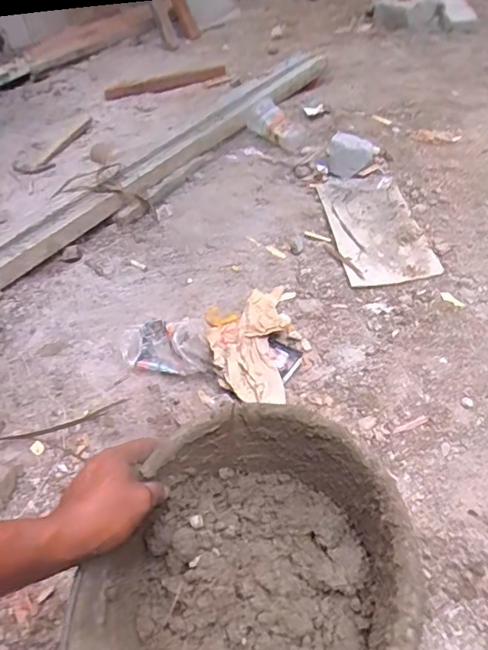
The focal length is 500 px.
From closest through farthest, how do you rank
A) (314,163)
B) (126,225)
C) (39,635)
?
(39,635) < (126,225) < (314,163)

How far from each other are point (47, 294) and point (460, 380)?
78.8cm

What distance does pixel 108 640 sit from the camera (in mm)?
438

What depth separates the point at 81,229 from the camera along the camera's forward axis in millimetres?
1150

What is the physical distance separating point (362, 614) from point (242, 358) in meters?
0.434

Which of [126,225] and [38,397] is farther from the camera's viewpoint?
[126,225]

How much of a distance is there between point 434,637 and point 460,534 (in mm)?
121

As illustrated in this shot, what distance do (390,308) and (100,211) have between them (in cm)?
70.2

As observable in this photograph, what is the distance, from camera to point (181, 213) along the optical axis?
3.957ft

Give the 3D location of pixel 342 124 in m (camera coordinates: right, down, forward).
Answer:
(0.287, -0.586, 1.466)

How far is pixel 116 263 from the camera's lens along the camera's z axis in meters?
1.095

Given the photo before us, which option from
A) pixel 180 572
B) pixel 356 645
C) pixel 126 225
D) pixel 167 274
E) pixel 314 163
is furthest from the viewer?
pixel 314 163

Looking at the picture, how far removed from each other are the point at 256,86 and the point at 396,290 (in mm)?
1089

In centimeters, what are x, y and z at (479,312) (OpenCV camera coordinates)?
(41.4, -2.2, 88.4)

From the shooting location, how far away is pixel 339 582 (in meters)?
0.460

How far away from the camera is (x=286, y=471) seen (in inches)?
21.98

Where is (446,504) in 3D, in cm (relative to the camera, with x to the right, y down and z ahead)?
(25.5, 22.6, 63.3)

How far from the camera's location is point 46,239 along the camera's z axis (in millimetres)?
1072

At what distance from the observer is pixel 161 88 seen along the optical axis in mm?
2017

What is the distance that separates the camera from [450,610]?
1.818ft

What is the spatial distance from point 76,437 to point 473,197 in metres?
0.986

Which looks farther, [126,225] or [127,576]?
[126,225]

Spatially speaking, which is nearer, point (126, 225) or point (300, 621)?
point (300, 621)
